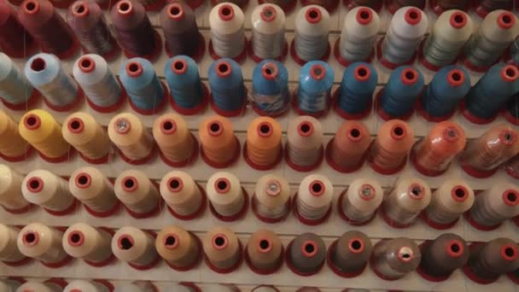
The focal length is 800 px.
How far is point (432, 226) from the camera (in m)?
1.572
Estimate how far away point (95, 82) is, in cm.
153.0
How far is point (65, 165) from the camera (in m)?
1.613
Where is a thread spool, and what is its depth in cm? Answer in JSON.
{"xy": [402, 37], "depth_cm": 153.6}
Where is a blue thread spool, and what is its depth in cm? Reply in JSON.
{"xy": [491, 93], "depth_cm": 152.1}
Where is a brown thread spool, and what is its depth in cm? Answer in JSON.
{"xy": [439, 148], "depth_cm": 148.9}
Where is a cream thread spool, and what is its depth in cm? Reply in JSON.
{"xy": [48, 192], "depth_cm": 151.0}
